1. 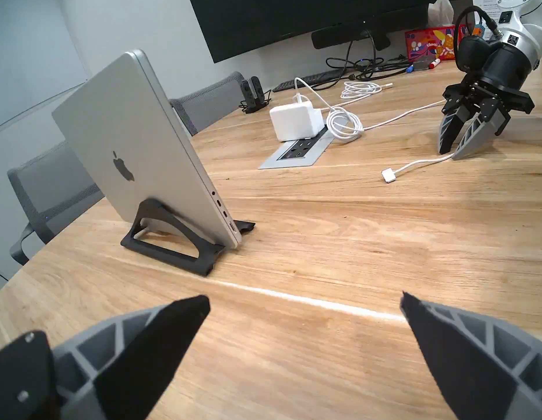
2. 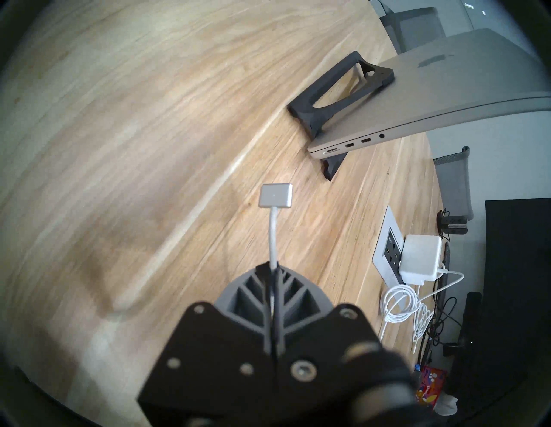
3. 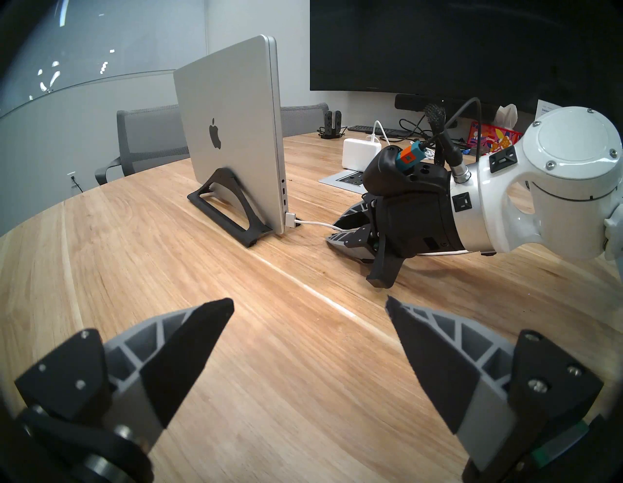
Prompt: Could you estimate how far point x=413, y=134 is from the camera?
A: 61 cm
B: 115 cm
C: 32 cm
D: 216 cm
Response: B

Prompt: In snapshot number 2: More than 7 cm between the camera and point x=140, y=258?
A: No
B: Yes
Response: B

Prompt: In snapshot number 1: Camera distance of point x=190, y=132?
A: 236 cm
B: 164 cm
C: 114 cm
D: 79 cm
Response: C

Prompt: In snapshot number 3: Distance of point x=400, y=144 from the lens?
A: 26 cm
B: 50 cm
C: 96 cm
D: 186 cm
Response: C

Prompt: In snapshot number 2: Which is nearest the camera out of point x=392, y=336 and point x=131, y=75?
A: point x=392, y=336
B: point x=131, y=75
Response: B

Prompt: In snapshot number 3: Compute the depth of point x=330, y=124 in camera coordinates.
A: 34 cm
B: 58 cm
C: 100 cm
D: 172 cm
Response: C

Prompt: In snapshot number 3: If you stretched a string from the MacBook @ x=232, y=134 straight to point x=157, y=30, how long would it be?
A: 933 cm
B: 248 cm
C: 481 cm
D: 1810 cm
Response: B

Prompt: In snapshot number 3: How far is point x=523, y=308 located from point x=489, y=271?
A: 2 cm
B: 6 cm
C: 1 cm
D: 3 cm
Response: B

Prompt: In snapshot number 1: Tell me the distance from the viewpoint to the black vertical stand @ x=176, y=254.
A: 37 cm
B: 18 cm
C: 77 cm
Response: A

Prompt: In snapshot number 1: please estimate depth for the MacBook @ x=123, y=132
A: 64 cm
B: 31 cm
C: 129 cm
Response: B

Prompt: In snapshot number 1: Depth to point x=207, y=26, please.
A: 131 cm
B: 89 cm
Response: A

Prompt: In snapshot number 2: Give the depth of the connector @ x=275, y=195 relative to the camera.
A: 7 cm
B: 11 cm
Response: B

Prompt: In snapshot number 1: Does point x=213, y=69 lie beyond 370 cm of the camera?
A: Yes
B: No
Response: B

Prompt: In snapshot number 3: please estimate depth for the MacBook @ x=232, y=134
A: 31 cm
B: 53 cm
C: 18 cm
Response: A

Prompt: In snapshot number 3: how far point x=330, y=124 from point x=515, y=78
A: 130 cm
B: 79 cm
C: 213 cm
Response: B

